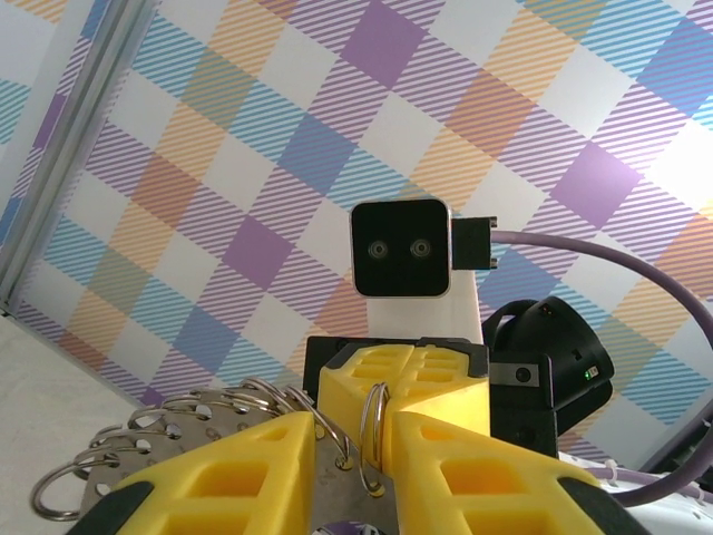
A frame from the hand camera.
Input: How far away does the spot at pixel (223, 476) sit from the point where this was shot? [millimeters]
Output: Estimated at 72 mm.
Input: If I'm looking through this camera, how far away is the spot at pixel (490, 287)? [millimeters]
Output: Approximately 643 mm.
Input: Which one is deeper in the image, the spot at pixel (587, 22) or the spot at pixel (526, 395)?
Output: I'd go with the spot at pixel (587, 22).
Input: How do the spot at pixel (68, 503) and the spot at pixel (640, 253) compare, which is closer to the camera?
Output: The spot at pixel (68, 503), I think.
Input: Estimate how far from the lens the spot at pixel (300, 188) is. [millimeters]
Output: Estimated at 655 mm.
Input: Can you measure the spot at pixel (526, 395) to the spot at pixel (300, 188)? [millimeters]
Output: That's roughly 528 mm.
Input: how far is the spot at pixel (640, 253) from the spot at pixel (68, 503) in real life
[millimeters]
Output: roughly 794 mm
